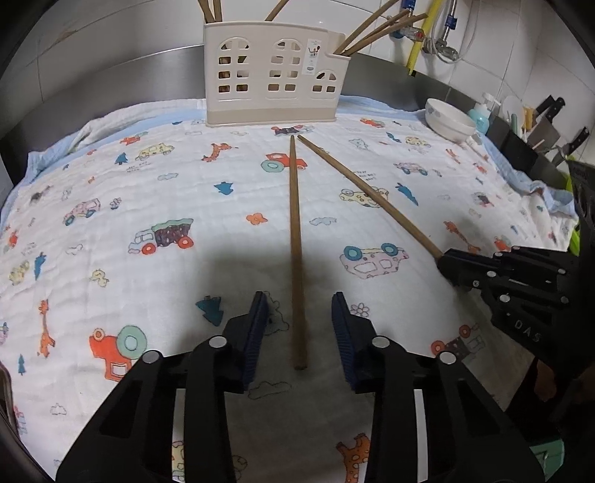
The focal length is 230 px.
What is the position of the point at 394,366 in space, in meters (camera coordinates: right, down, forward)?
(0.031, 0.042, 0.063)

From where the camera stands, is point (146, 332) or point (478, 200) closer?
point (146, 332)

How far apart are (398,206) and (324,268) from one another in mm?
103

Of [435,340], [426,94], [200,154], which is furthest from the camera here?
[426,94]

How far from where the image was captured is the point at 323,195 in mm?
193

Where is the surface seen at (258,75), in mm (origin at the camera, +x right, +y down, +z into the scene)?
(-50, -197, 220)

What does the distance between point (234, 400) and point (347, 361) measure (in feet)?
0.20

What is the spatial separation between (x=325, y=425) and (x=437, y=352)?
0.08 m

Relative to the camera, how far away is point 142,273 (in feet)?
0.41

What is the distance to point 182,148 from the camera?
0.22 m

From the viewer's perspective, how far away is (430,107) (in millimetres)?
358

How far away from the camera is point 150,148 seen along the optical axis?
0.22 meters

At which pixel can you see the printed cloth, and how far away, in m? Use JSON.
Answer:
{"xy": [149, 193], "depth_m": 0.169}

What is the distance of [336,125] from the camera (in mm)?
299

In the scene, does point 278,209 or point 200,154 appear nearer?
point 278,209

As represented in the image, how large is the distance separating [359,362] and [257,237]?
0.11 m

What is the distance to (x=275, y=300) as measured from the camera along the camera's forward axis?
12.9 centimetres

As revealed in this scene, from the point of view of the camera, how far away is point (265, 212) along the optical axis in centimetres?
17.1
